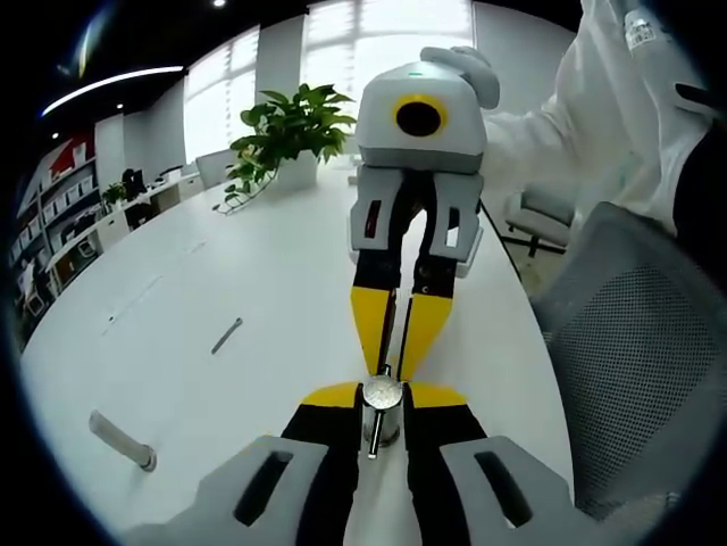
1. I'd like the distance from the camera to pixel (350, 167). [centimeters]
109 cm or so.
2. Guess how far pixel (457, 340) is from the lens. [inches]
I'd say 9 in.
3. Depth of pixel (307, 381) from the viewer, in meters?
Approximately 0.18 m.
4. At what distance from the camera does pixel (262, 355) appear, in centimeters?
The depth is 19 cm.
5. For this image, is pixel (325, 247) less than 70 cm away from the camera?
yep
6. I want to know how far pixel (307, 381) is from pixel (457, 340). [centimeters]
Around 14 cm, point to point.
